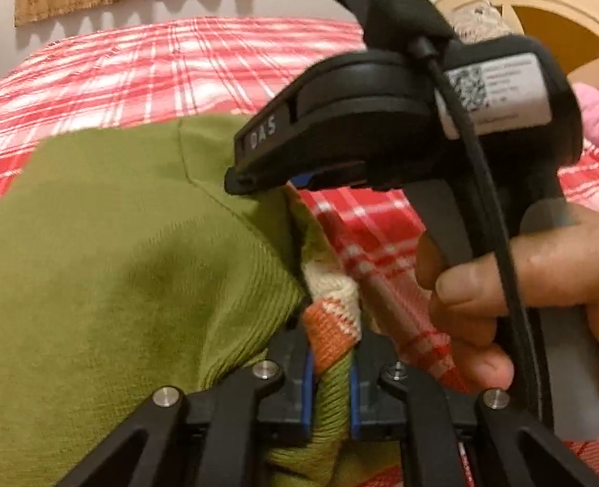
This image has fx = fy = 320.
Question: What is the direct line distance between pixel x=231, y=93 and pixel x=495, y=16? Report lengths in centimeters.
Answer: 139.0 cm.

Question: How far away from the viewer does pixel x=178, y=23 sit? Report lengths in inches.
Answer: 33.1 in.

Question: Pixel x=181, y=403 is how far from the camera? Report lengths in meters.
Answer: 0.069 m.

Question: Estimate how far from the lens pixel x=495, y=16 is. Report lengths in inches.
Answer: 38.3 in.

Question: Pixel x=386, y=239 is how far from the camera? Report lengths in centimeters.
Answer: 22.3 cm.

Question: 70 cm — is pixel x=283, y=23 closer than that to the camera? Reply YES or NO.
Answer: NO.

